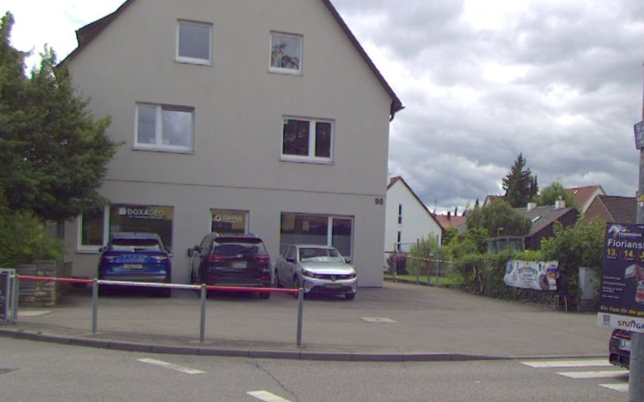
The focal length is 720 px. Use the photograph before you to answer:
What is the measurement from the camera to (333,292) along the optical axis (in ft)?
67.1

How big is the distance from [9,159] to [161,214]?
10.8 m

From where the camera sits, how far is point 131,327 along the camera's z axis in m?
12.4

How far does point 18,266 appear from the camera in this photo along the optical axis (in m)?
16.4

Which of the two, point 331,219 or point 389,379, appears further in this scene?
point 331,219

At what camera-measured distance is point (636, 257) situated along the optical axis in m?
5.59

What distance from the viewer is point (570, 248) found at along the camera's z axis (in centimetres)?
1944

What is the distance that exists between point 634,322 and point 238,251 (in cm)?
1365

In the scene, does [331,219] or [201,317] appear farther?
[331,219]

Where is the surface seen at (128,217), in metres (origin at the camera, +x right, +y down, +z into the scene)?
(-7.38, 0.66, 27.88)

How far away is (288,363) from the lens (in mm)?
9776

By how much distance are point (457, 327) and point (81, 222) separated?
13.9 metres

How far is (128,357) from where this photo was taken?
33.4ft

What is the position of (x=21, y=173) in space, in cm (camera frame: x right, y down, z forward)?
(-717, -60, 1767)

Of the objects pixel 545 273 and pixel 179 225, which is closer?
pixel 545 273

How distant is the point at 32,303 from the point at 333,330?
23.6 ft

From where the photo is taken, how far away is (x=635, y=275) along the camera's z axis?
5.61 m

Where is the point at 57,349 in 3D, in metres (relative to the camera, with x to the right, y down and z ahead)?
(-3.92, 2.12, 10.72)

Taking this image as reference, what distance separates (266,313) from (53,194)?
8.26 metres

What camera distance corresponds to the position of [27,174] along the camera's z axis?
58.6ft

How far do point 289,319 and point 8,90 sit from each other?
10.3 m

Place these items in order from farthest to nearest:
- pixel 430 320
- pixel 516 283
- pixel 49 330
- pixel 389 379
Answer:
pixel 516 283 → pixel 430 320 → pixel 49 330 → pixel 389 379

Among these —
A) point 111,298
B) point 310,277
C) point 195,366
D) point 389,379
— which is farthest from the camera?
point 310,277
